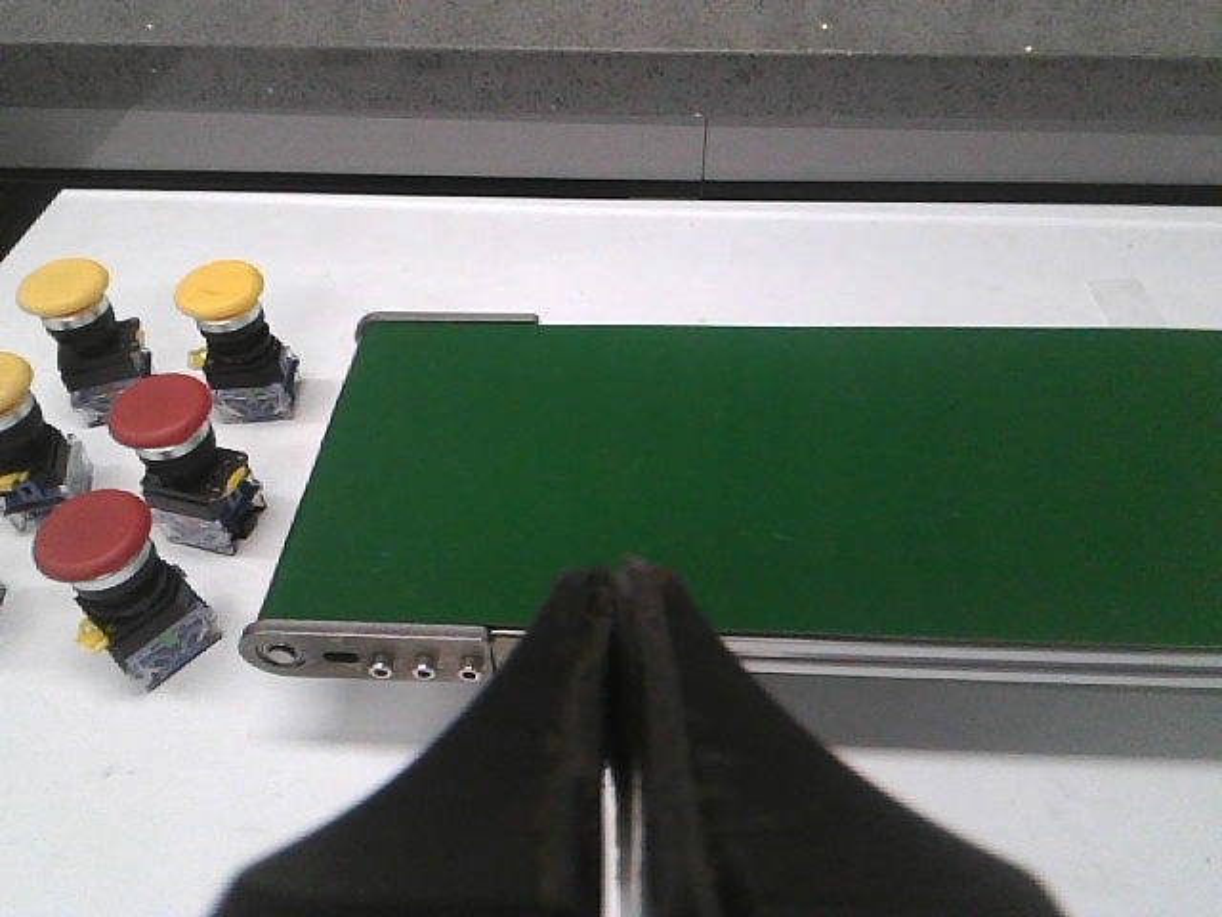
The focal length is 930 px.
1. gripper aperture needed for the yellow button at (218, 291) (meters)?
about 0.036 m
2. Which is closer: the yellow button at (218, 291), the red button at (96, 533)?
the red button
